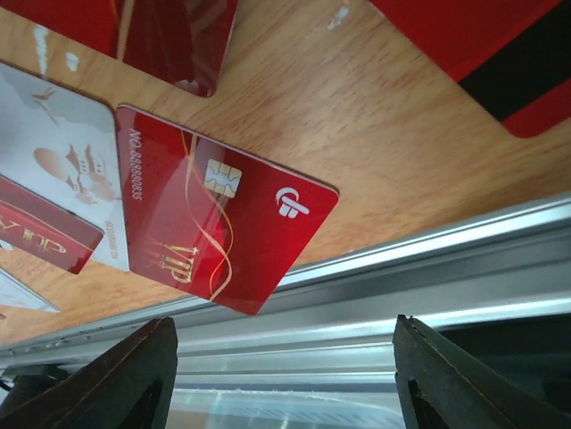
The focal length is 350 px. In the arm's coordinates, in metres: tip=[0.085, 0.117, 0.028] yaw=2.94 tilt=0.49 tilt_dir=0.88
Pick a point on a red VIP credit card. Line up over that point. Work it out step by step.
Red VIP credit card: at (504, 49)
Spot straight below the gripper: (302, 267)
Error right in the picture ≈ 0.027 m
Error up in the picture ≈ 0.071 m
Picture right, in the arm's axes = (cos(yaw), sin(yaw)) = (cos(2.94), sin(2.94)) = (-0.980, 0.200)
Picture up, in the arm's axes = (-sin(yaw), cos(yaw)) = (-0.200, -0.980)
Move = error right * picture right + error up * picture up = 0.027 * (-0.980, 0.200) + 0.071 * (-0.200, -0.980) = (-0.041, -0.064) m
Target = tip + move = (0.085, 0.117) + (-0.041, -0.064) = (0.044, 0.053) m
Distance to move = sqrt((-0.041)^2 + (-0.064)^2) = 0.076 m
Lined up before moving (within 0.02 m)? 0.076 >= 0.02, so no
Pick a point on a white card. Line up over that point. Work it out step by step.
White card: at (58, 142)
Spot straight below the gripper: (302, 267)
Error right in the picture ≈ -0.065 m
Error up in the picture ≈ 0.039 m
Picture right, in the arm's axes = (cos(yaw), sin(yaw)) = (cos(2.94), sin(2.94)) = (-0.980, 0.200)
Picture up, in the arm's axes = (-sin(yaw), cos(yaw)) = (-0.200, -0.980)
Move = error right * picture right + error up * picture up = -0.065 * (-0.980, 0.200) + 0.039 * (-0.200, -0.980) = (0.056, -0.051) m
Target = tip + move = (0.085, 0.117) + (0.056, -0.051) = (0.141, 0.066) m
Distance to move = sqrt(0.056^2 + (-0.051)^2) = 0.076 m
Lined up before moving (within 0.02 m)? 0.076 >= 0.02, so no
